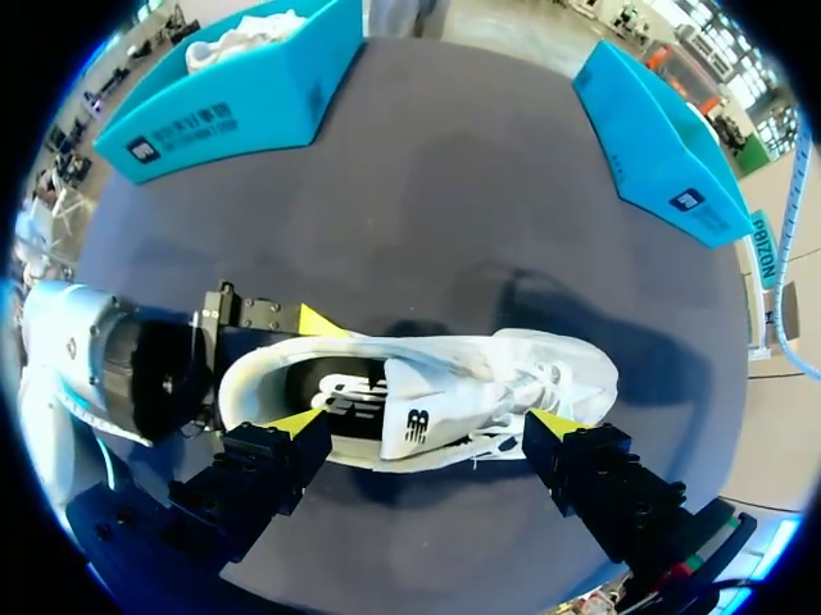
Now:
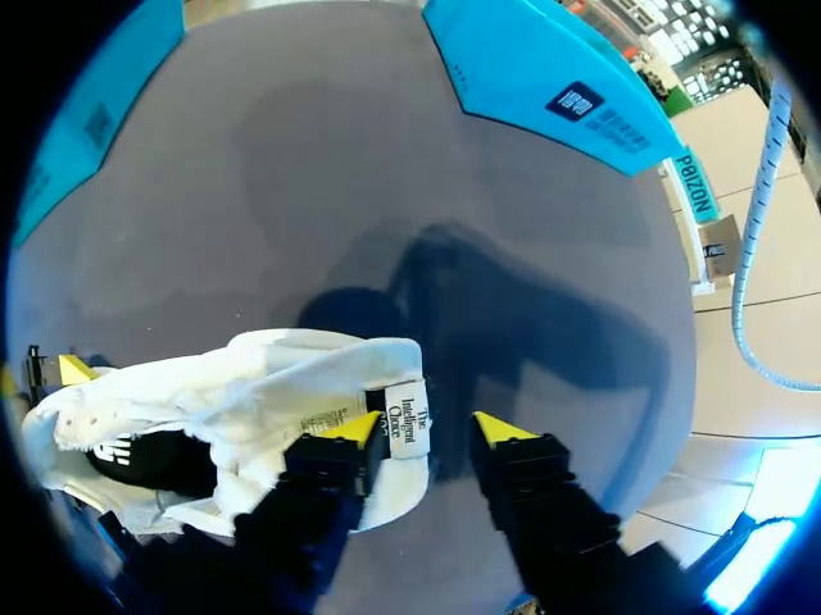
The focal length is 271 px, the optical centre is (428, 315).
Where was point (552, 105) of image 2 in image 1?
[673, 201]
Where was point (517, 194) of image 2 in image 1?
[647, 265]
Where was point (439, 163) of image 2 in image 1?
[610, 238]
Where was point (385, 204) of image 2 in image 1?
[586, 262]
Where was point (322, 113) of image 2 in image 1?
[543, 181]
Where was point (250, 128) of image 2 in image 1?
[495, 175]
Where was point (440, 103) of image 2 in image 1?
[606, 188]
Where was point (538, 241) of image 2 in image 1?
[656, 300]
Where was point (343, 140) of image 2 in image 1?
[560, 208]
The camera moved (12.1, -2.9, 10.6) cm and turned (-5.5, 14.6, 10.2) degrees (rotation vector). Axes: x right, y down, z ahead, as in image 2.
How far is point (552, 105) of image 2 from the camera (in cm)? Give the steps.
In image 1: (673, 201)
Lens distortion: too large to triangulate
Depth ≈ 19.9 cm
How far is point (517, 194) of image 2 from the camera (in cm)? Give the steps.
In image 1: (647, 265)
Lens distortion: too large to triangulate
Depth ≈ 22.7 cm
